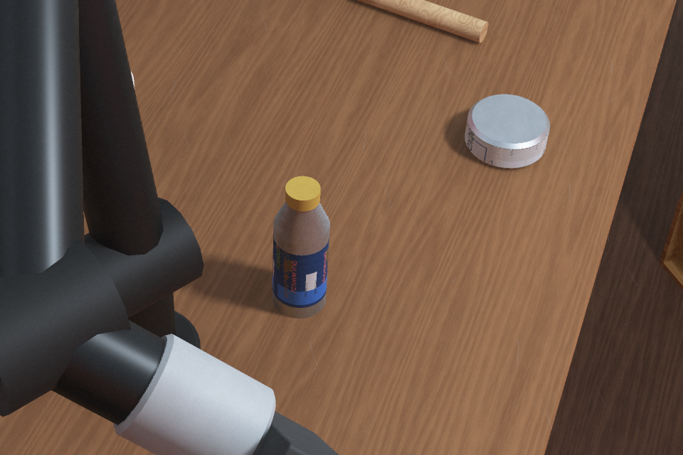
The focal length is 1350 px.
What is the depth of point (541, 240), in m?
1.317
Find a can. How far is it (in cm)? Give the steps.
Location: (506, 131)
Endpoints: (467, 124), (547, 138)
Size in pixels = √((547 − 467)² + (138 − 124)²) = 81 px
Actual size ≈ 8.3 cm
Depth = focal length × actual size ÷ size in pixels = 1350 × 8.3 ÷ 81 = 138.3 cm
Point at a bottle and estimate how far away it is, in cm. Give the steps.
Location: (300, 250)
Endpoints: (273, 246), (328, 247)
Size in pixels = √((328 − 273)² + (247 − 246)²) = 55 px
Actual size ≈ 4.8 cm
Depth = focal length × actual size ÷ size in pixels = 1350 × 4.8 ÷ 55 = 117.8 cm
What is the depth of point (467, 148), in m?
1.406
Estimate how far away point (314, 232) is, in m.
1.163
